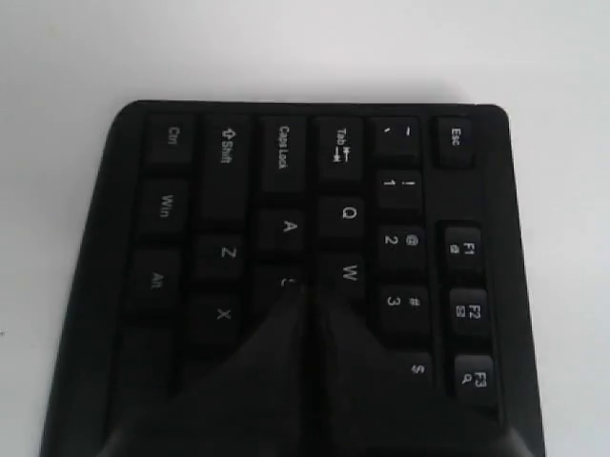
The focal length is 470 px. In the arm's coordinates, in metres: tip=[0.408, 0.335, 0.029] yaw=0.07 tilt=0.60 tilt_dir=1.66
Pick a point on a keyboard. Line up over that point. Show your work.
Keyboard: pixel (225, 204)
Where the gripper would land: (307, 337)
Error right in the image: about -0.027 m
Error up in the image: about 0.042 m
Image right, in the arm's axes = (cos(yaw), sin(yaw)) = (cos(0.07), sin(0.07)) = (0.998, 0.070)
Image up, in the arm's axes = (-sin(yaw), cos(yaw)) = (-0.070, 0.998)
Move = error right * image right + error up * image up = -0.027 * (0.998, 0.070) + 0.042 * (-0.070, 0.998) = (-0.030, 0.040) m
Goal = tip + move = (0.408, 0.335) + (-0.030, 0.040) = (0.378, 0.375) m
Distance to move = sqrt((-0.030)^2 + 0.040^2) = 0.050 m
Lined up before the move (within 0.02 m)? 0.050 >= 0.02, so no
